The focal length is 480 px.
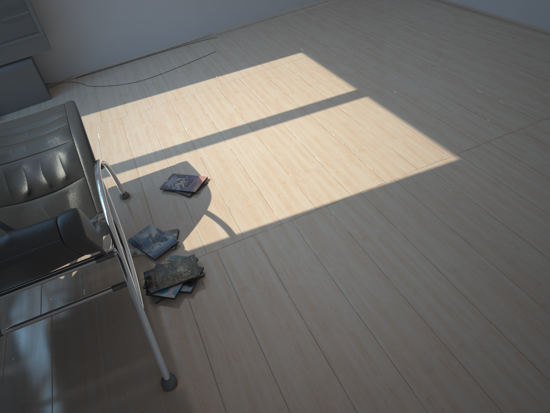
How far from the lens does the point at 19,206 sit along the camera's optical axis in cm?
277

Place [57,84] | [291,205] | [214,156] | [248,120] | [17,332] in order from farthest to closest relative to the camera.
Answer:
[57,84]
[248,120]
[214,156]
[291,205]
[17,332]

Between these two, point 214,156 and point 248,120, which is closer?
point 214,156

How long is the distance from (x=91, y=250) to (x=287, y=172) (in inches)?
70.0

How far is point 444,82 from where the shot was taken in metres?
4.07

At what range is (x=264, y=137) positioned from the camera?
12.7 feet

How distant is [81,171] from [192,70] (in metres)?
2.86

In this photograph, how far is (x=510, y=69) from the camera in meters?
4.05

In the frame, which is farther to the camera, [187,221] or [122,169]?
[122,169]

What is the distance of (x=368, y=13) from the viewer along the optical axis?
5816 mm

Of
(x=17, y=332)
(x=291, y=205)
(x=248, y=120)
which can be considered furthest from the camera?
(x=248, y=120)

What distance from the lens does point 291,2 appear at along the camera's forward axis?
20.8 feet

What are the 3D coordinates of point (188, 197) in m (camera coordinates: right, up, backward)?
(-0.62, 0.06, -3.40)

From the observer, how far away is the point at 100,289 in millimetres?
2815

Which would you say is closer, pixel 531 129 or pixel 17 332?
pixel 17 332

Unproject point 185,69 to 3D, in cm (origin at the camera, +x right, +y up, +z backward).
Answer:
(-102, 156, -542)

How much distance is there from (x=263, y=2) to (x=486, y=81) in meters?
3.35

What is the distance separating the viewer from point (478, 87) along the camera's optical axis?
3.91 meters

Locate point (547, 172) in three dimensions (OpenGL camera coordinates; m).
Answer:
(1.67, 0.21, -2.93)

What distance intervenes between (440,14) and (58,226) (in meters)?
5.00

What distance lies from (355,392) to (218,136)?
8.40 feet

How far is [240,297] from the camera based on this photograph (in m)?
2.57

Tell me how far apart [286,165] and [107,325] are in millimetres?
1649
